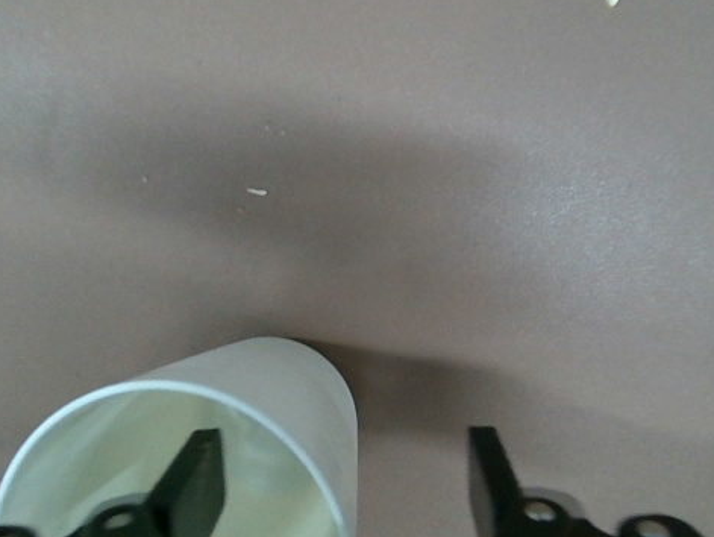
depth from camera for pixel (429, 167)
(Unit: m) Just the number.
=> 0.185
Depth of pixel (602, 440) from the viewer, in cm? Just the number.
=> 18.8
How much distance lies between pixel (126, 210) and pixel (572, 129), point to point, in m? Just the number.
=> 0.148
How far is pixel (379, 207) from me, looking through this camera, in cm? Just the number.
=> 18.9
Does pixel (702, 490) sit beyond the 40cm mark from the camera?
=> nope
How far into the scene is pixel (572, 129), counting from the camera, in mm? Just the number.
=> 178
